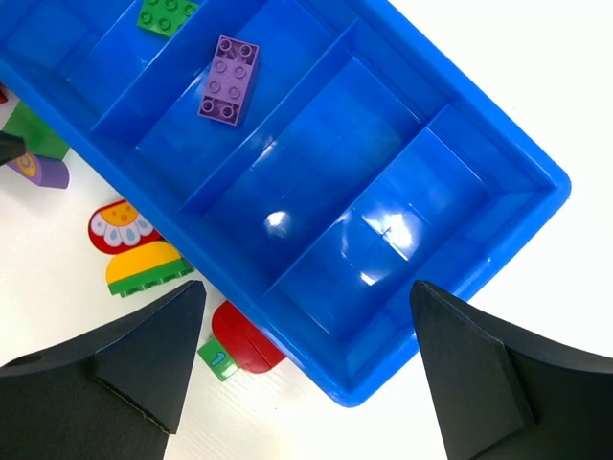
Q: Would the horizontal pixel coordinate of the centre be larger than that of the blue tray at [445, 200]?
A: No
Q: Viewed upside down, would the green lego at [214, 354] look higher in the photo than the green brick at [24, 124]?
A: Yes
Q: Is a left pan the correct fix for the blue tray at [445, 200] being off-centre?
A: No
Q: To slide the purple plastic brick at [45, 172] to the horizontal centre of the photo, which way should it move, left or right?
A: Right
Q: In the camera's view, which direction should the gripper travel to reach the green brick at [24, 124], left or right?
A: Left
